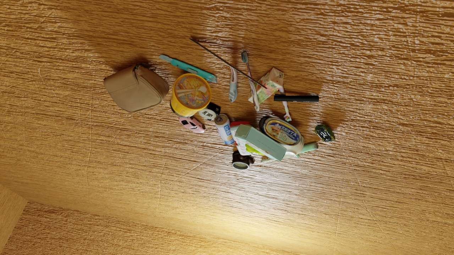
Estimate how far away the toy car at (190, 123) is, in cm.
121.9
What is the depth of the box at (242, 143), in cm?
119.8
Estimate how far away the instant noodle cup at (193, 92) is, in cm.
101.0
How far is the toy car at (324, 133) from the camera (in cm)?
109.0
